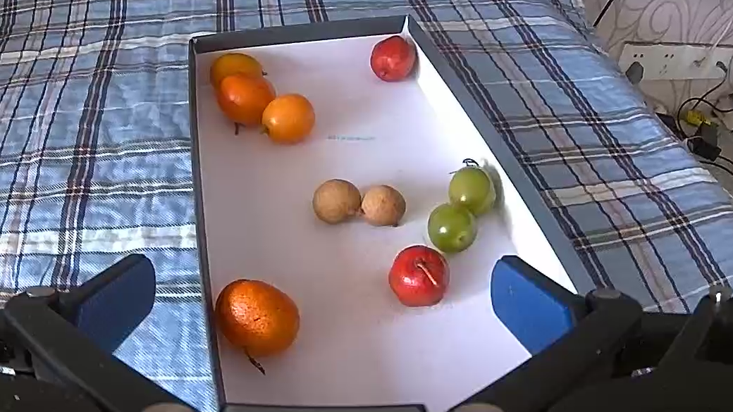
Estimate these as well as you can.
distance from the orange at <288, 117> to the blue plaid cloth at <22, 151>: 8.0 inches
width across the orange at <288, 117>: 1.3 inches
the orange at <288, 117> depth from viewpoint: 13.1 inches
depth at the blue plaid cloth: 13.6 inches
